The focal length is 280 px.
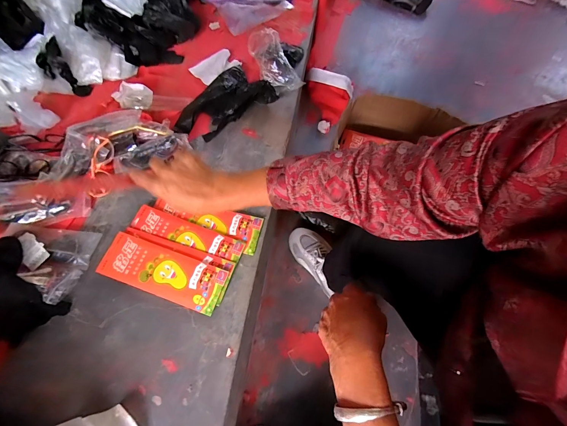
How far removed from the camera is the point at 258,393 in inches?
24.69

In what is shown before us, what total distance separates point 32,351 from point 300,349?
521 millimetres

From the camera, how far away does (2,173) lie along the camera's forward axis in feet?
2.097

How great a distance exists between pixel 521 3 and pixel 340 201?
2290 mm

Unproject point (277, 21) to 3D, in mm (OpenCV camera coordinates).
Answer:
(-20, -699, 1028)

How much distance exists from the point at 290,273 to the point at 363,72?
98.9cm

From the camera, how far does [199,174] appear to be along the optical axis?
384mm

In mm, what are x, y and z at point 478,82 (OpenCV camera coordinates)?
(839, -560, 1207)

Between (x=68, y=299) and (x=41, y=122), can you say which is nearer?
(x=68, y=299)

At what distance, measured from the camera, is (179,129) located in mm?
751

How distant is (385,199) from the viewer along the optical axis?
317 millimetres

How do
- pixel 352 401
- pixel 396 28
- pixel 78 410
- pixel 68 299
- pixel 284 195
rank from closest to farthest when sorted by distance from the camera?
1. pixel 352 401
2. pixel 284 195
3. pixel 78 410
4. pixel 68 299
5. pixel 396 28

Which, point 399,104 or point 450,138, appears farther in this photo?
point 399,104

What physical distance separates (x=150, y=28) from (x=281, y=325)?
934 millimetres

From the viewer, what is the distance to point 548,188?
0.174 m

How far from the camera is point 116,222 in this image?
24.48 inches

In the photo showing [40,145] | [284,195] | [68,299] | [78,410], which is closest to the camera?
[284,195]

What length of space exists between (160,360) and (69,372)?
15.7 centimetres

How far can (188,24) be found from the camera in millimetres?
902

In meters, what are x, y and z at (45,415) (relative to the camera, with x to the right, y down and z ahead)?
(-0.386, 0.328, 0.456)

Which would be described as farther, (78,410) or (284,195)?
(78,410)

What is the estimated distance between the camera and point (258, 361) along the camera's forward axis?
2.160 ft

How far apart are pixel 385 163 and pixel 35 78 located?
0.939 metres
